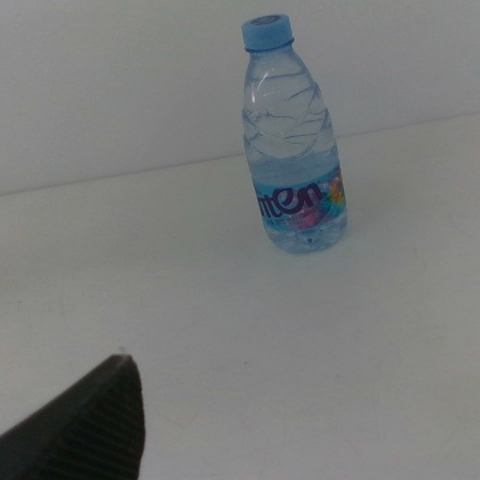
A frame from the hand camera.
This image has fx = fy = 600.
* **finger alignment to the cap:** left 2.3 cm; up 6.0 cm
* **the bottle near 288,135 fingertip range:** 30.7 cm
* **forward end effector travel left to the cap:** 30.1 cm
